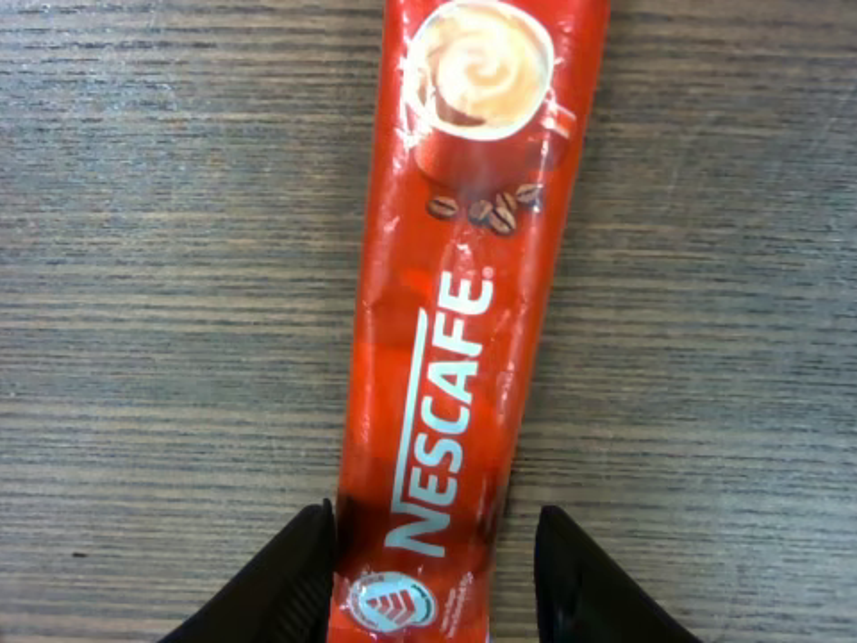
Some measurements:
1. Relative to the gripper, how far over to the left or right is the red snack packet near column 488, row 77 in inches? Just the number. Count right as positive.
0.3
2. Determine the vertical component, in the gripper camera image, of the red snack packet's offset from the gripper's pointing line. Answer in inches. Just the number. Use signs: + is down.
-2.7
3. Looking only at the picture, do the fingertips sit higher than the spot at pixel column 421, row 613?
yes
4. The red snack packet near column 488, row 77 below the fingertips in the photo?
no
